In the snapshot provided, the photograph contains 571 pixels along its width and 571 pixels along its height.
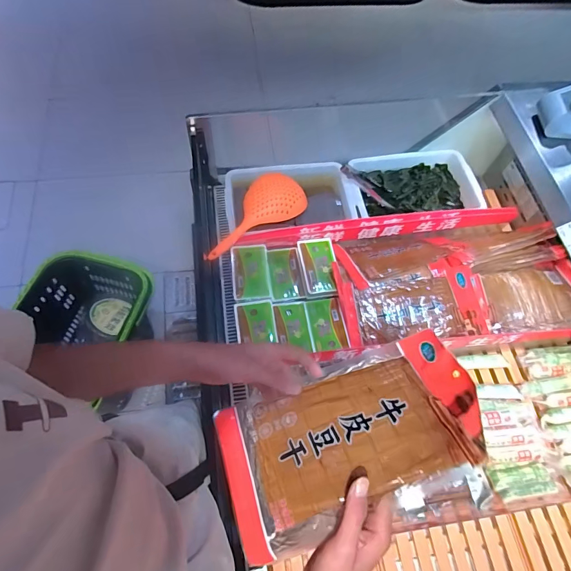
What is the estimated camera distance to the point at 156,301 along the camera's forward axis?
1644 mm

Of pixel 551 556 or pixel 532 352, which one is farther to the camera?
pixel 532 352

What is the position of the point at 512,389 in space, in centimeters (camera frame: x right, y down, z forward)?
(53.2, 24.7, 87.8)

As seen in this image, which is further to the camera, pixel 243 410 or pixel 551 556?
pixel 551 556

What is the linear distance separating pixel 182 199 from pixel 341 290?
1.456 meters

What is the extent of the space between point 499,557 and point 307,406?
64.9 cm

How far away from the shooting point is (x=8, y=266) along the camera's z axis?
196.7cm

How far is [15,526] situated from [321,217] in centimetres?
93.7

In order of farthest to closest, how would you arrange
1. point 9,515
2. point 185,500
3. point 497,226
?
point 497,226 → point 185,500 → point 9,515

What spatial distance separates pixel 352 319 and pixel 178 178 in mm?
1514

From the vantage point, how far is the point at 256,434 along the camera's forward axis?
1.479ft

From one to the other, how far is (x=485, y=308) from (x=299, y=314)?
1.441 feet

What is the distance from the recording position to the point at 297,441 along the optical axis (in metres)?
0.423

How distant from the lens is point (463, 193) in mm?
1118

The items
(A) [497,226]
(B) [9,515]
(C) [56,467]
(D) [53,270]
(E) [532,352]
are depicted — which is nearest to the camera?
(B) [9,515]

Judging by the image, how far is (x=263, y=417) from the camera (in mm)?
459

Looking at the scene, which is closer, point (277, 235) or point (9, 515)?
point (9, 515)

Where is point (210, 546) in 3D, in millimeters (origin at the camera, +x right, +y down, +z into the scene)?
(-96, 332, 450)

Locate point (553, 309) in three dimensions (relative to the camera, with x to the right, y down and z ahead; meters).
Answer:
(0.625, 0.057, 0.886)

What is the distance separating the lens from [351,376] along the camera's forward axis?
46.6 centimetres

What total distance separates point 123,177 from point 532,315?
194.2 centimetres

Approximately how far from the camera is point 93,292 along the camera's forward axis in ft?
4.388

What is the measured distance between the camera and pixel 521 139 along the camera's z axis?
1.030 m
